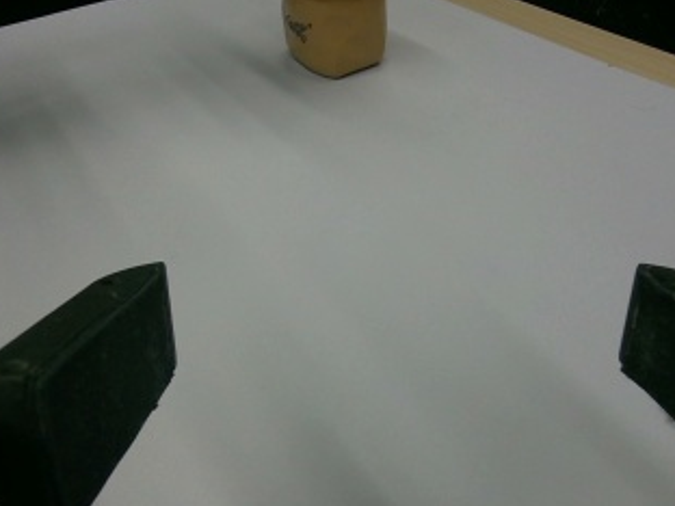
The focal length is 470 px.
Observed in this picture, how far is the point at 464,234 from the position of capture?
237 mm

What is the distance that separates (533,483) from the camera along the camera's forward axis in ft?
0.514

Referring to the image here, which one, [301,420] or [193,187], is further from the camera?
[193,187]

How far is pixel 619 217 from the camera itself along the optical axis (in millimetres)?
238

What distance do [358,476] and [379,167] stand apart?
17.3cm

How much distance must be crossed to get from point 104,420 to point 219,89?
0.320 metres

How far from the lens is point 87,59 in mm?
398

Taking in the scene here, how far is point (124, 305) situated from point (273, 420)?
0.382 ft

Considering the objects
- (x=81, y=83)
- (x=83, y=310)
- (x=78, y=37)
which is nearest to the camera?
(x=83, y=310)

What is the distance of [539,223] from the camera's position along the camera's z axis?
0.239m

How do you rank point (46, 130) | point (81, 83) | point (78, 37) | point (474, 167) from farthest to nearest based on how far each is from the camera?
point (78, 37)
point (81, 83)
point (46, 130)
point (474, 167)

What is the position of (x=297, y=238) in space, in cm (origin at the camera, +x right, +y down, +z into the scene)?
(-2.0, -0.7, 24.2)

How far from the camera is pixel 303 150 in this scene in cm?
29.3

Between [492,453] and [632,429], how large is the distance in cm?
5.3

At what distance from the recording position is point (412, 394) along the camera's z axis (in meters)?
0.181

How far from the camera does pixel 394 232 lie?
241 mm

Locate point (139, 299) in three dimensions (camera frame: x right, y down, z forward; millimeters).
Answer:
(-33, 8, 81)

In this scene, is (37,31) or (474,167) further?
(37,31)

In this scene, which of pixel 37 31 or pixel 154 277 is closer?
pixel 154 277

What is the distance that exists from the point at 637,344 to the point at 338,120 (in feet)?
0.849

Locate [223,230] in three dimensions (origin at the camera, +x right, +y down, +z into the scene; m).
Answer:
(-0.059, -0.012, 0.250)

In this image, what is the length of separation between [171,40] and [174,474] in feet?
1.225

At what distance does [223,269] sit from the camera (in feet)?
0.759
